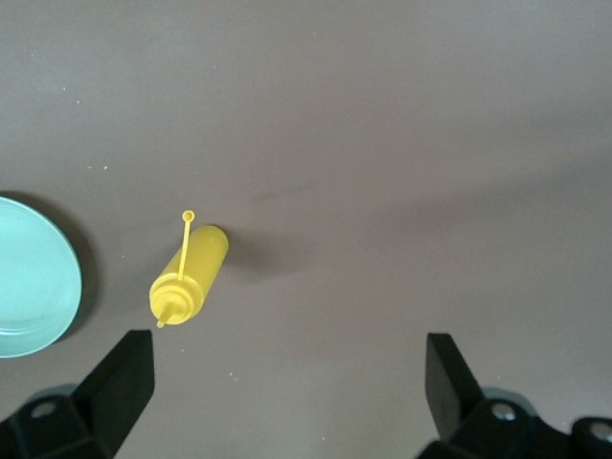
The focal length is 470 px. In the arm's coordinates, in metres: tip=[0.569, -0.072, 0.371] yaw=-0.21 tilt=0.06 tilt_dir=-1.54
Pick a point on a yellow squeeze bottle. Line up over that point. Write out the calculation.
Yellow squeeze bottle: at (179, 291)
Going straight down, the gripper lands at: (307, 169)
Error right in the image ≈ -0.108 m
Error up in the image ≈ -0.078 m
Image right, in the arm's axes = (cos(yaw), sin(yaw)) = (cos(-0.21), sin(-0.21)) = (0.978, -0.208)
Image up, in the arm's axes = (-sin(yaw), cos(yaw)) = (0.208, 0.978)
Move = error right · image right + error up · image up = -0.108 · (0.978, -0.208) + (-0.078) · (0.208, 0.978) = (-0.122, -0.054) m
Target = tip + move = (0.569, -0.072) + (-0.122, -0.054) = (0.447, -0.126) m
Length of the move = √((-0.122)² + (-0.054)²) = 0.133 m
Lined up to begin with (within 0.02 m)? 0.133 ≥ 0.02, so no
